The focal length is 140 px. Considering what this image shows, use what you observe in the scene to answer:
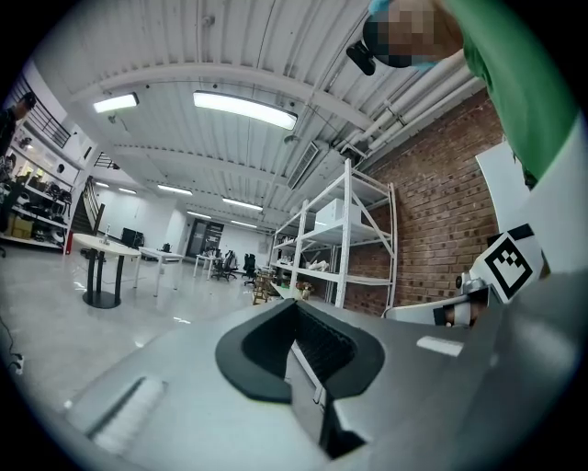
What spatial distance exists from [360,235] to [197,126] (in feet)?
9.761

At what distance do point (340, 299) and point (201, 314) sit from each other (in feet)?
7.102

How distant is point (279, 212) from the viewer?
503.0cm

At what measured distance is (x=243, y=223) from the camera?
17.988 feet

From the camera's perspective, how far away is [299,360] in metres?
1.057

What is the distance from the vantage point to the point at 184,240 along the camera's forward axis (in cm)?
486.0

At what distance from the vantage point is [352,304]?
1.509 metres

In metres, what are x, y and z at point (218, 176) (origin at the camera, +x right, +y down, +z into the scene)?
(-1.954, -1.480, 3.237)

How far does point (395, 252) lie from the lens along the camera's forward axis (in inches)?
42.32

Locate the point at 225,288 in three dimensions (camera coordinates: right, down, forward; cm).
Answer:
(-198.9, 164.7, 371.1)

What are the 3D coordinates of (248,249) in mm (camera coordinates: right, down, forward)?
(-1829, 703, 5545)

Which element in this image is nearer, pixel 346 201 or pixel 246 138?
pixel 346 201

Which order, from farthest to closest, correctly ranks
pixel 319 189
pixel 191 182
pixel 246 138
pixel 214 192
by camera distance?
pixel 214 192 → pixel 191 182 → pixel 319 189 → pixel 246 138

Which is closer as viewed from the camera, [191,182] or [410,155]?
[410,155]

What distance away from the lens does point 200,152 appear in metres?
2.351

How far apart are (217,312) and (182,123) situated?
3.317 m

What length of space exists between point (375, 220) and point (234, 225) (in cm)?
517.9

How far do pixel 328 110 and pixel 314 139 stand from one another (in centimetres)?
52.4

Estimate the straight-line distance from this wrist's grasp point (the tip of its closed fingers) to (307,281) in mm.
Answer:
2725

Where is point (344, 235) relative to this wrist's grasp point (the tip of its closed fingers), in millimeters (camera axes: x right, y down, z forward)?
(355, -37, 842)

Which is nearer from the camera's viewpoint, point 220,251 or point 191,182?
point 191,182

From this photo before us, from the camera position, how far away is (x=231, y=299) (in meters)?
2.886

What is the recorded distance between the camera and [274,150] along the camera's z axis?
2.286 meters

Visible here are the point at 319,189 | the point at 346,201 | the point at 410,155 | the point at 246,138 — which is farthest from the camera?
the point at 319,189

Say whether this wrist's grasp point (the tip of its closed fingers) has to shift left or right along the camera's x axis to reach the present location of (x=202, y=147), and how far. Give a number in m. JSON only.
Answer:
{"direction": "left", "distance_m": 1.816}

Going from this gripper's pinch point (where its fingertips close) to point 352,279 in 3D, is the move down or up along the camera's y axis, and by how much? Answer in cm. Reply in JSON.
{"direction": "down", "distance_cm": 27.5}

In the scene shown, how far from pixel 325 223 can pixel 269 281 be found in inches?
97.19
